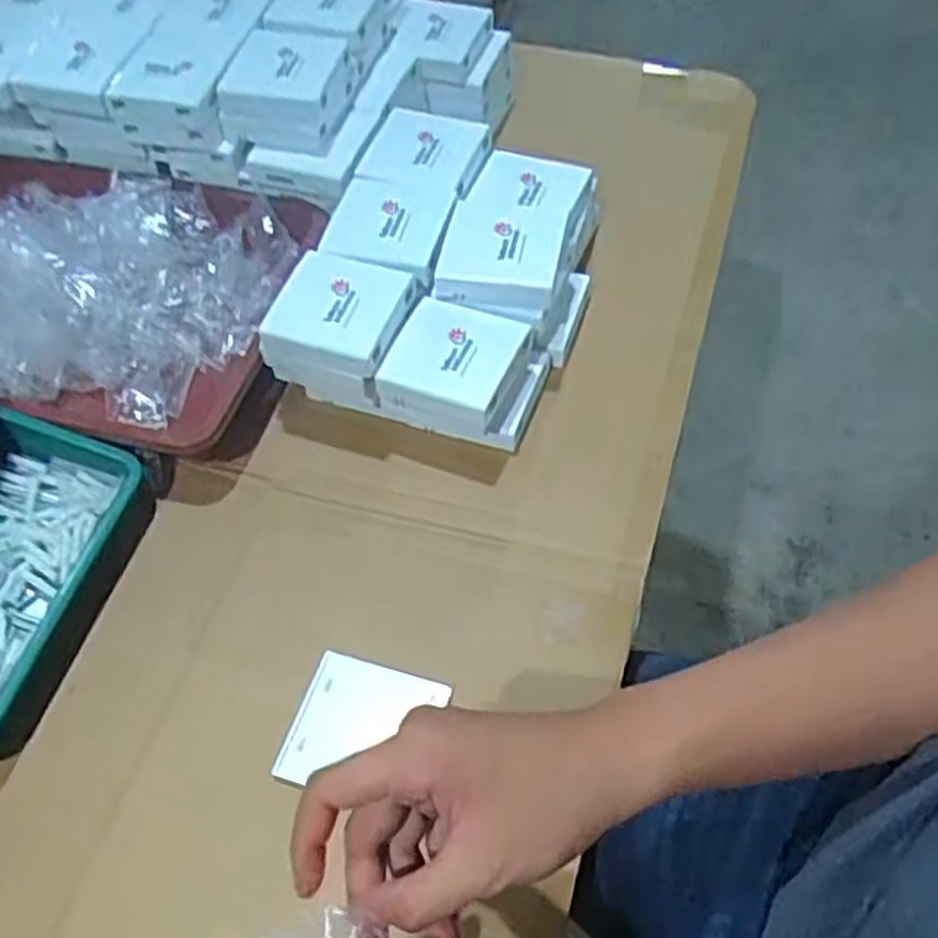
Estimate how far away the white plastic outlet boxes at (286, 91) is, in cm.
69.6
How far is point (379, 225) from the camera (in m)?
0.636
